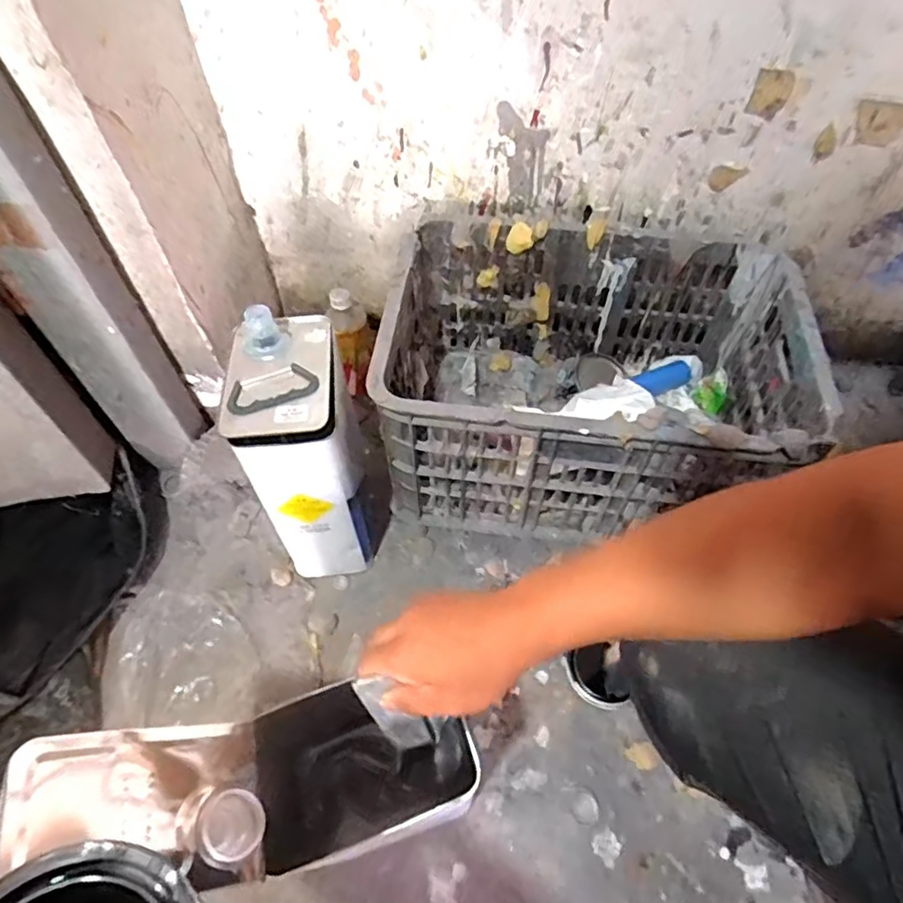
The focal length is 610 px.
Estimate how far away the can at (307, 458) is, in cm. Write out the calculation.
Edges: (256, 305), (329, 576)
Actual size ~ 34.3 cm
Apparent size = sqrt((329 - 256)**2 + (576 - 305)**2) = 281 px
Depth = focal length * actual size / apparent size = 610 * 34.3 / 281 = 74.5 cm
